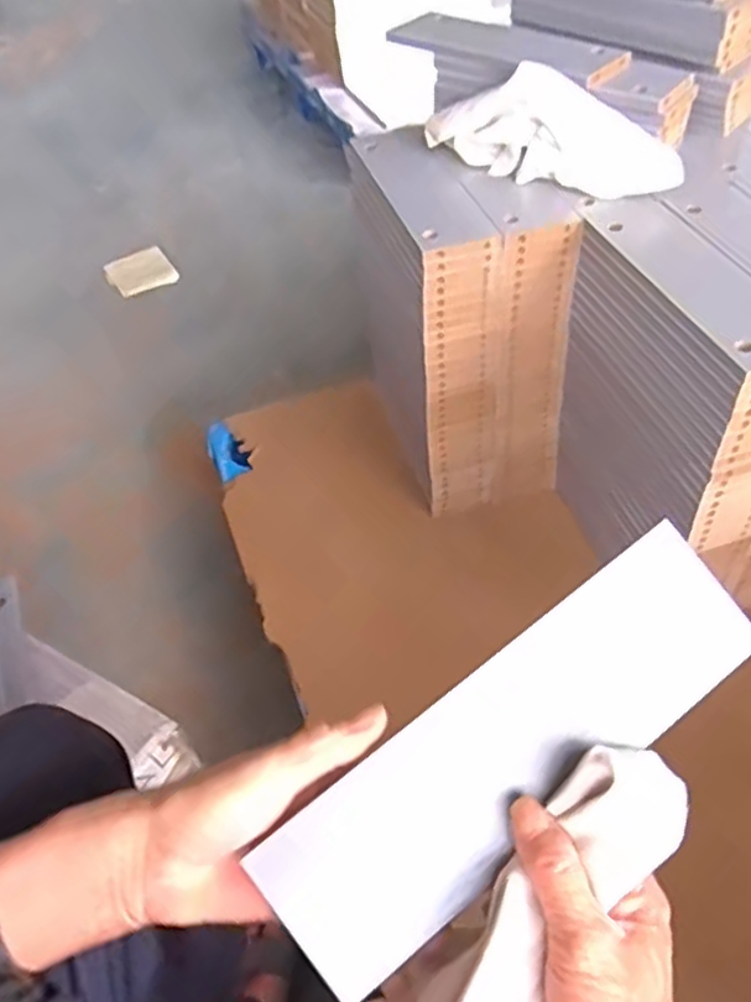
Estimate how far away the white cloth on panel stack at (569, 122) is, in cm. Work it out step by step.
Edge pixels: (466, 98), (670, 191)
Physical size ≈ 22.5 cm
Size in pixels = √((670 − 466)² + (191 − 98)²) = 224 px
Focal length ≈ 770 px
Depth = focal length × physical size ÷ size in pixels = 770 × 22.5 ÷ 224 = 77.3 cm
